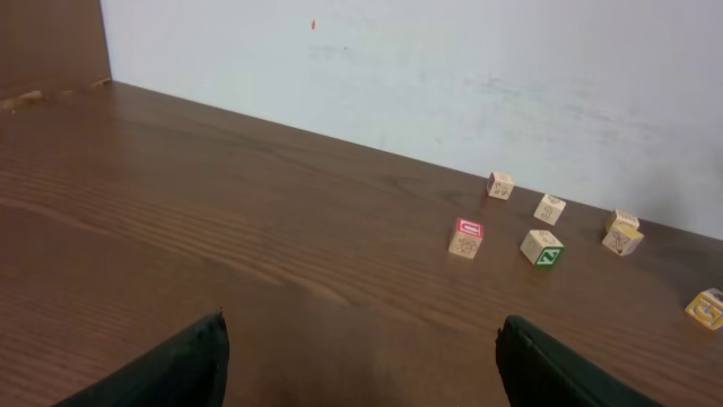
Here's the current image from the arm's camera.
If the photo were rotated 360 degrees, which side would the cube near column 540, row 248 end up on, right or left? Right.
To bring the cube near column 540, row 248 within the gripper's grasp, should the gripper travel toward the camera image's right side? Yes.
